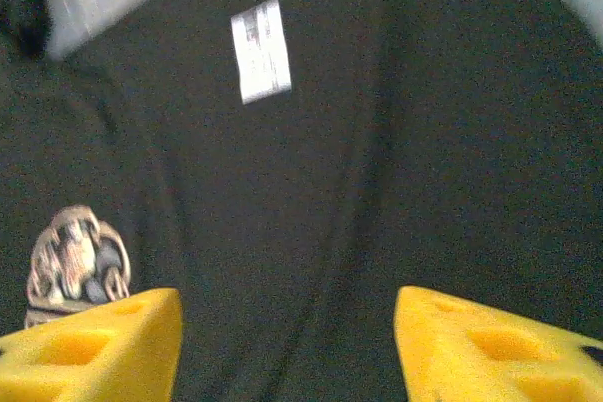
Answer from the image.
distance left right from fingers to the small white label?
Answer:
left by 0.018 m
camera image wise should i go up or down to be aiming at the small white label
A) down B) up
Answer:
B)
